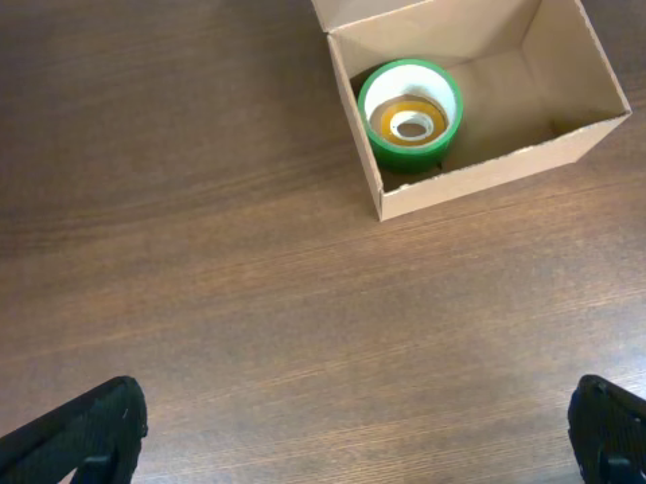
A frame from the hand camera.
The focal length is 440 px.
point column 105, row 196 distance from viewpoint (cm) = 45.7
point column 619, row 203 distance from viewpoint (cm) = 37.7
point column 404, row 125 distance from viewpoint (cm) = 41.8
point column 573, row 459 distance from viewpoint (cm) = 34.6
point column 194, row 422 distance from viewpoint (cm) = 40.1
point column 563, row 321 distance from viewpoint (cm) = 36.7
